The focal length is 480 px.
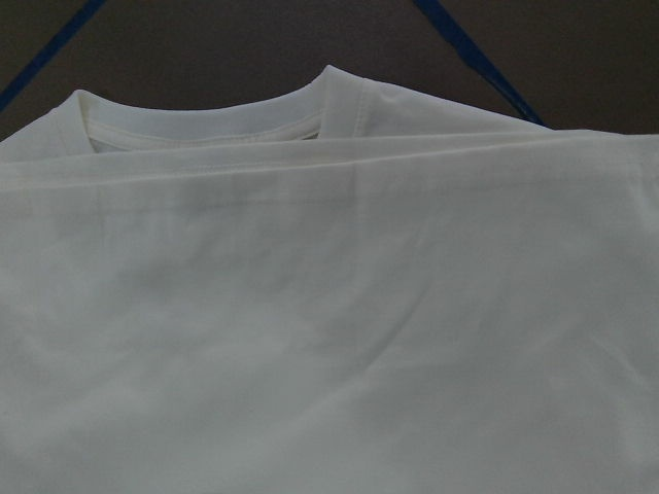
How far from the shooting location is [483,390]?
9.86 inches

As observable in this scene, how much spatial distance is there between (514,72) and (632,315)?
13.6 cm

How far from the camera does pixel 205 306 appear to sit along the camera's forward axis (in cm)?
28.7

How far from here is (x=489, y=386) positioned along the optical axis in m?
0.25

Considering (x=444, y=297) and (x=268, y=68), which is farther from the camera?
(x=268, y=68)

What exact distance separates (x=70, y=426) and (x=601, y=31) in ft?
1.26

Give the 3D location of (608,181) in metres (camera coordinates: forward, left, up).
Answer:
(0.235, -0.137, 0.032)

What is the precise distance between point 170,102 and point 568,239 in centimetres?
24.1

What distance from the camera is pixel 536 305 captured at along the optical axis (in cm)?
24.4

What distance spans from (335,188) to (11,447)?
0.28m

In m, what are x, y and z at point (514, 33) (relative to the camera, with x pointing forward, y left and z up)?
(0.247, -0.095, 0.110)

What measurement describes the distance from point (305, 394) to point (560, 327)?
0.14 m

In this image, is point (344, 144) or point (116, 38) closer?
point (344, 144)

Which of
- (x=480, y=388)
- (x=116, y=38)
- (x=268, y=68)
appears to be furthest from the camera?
(x=116, y=38)

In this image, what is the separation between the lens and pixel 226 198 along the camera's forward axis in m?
0.28

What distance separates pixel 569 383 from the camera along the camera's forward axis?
9.47 inches

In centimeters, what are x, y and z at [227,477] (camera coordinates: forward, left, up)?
(28.0, 6.1, -13.6)

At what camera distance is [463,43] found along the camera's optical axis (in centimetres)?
25.2

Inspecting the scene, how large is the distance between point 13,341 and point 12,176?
4.36 inches

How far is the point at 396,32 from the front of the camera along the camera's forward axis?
26.1 cm

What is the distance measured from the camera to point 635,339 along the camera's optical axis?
23.4cm

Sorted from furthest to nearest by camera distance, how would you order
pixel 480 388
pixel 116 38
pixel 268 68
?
pixel 116 38, pixel 268 68, pixel 480 388
